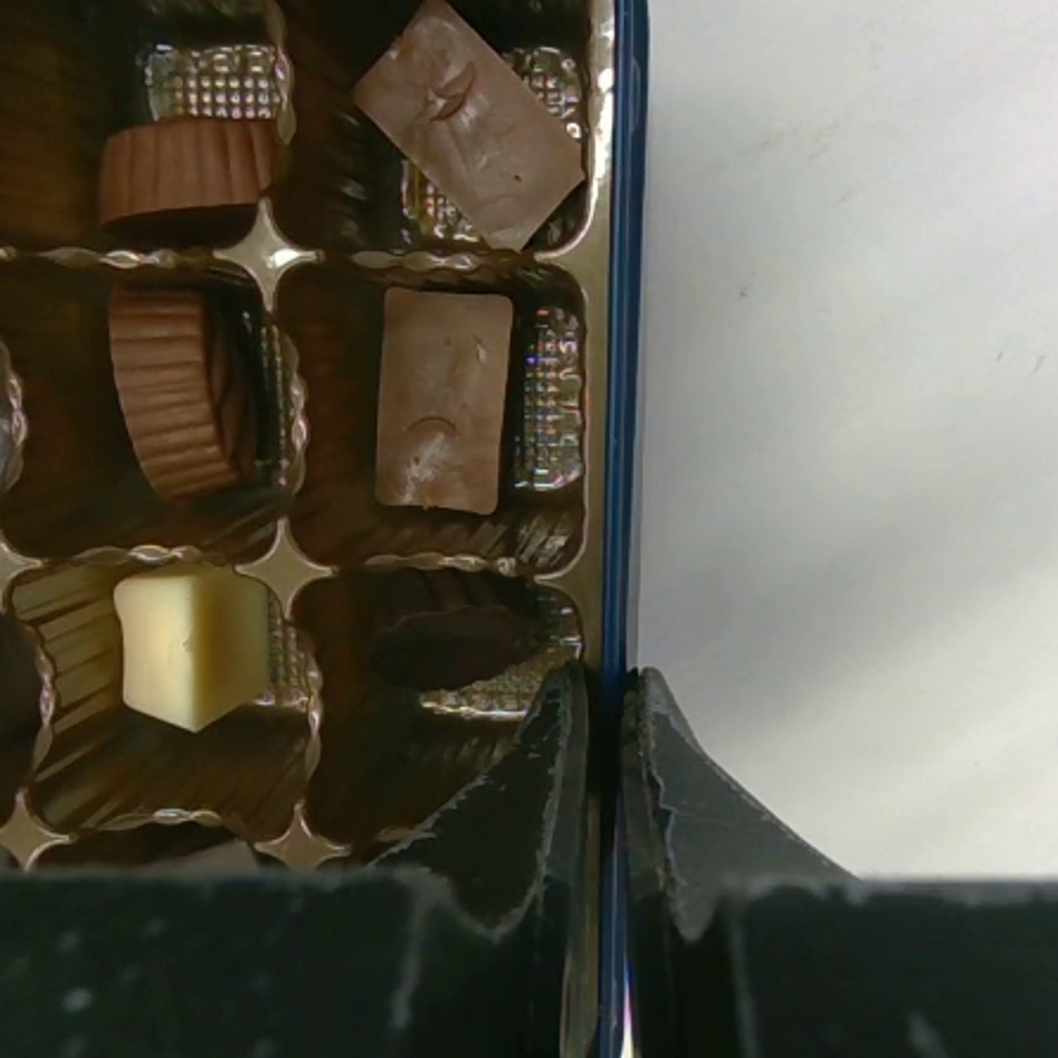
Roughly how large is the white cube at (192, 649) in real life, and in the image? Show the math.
Real span ≈ 2.9 cm
Opposite edges: (192, 565), (192, 729)
Apparent span = 729 - 565 = 164 px
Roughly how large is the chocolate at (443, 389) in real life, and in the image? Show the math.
Real span ≈ 3.6 cm
Opposite edges: (437, 506), (449, 295)
Apparent span = √((449 - 437)² + (506 - 295)²) = 211 px
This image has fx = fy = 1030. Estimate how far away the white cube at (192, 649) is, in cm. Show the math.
Depth = focal length × real span / apparent span = 1030 × 2.9 / 164 = 18.2 cm
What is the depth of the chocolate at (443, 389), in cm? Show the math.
Depth = focal length × real span / apparent span = 1030 × 3.6 / 211 = 17.6 cm
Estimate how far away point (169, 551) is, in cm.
17.7
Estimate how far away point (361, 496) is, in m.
0.180
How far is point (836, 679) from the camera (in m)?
0.264
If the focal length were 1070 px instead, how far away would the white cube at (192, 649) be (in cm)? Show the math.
Depth = focal length × real span / apparent span = 1070 × 2.9 / 164 = 18.9 cm
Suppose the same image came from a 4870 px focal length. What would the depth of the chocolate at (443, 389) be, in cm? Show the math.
Depth = focal length × real span / apparent span = 4870 × 3.6 / 211 = 83.1 cm
